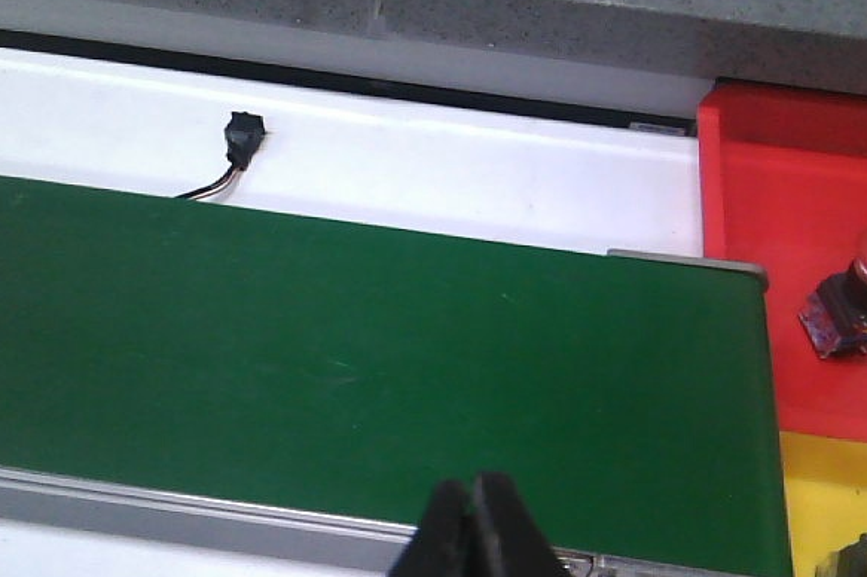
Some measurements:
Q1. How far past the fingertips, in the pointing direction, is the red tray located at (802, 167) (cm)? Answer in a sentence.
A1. The fingertips would draw even with the red tray located at (802, 167) after a forward move of 39.0 cm.

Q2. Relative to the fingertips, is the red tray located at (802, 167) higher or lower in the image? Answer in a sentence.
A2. In the image, the red tray located at (802, 167) appears higher than the fingertips.

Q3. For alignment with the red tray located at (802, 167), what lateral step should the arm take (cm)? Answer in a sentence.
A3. I need to move sideways to line up with the red tray located at (802, 167), and the move is 22.1 cm right.

